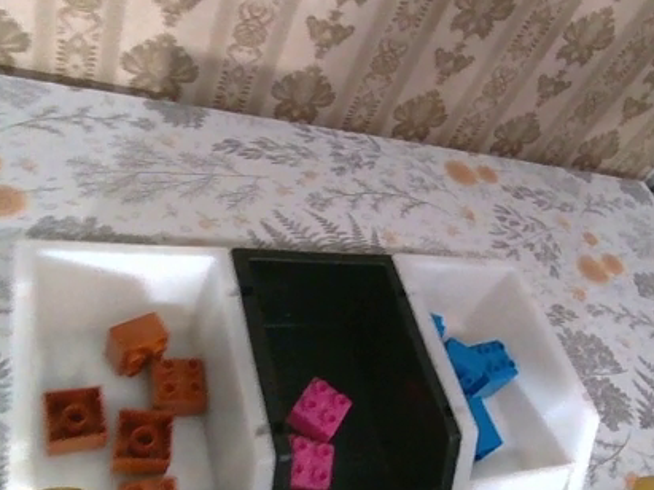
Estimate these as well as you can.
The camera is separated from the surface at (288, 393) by 16.8 inches.
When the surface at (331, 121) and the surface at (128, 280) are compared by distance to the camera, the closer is the surface at (128, 280).
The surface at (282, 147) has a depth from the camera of 24.0 inches.
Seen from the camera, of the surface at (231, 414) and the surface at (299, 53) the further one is the surface at (299, 53).
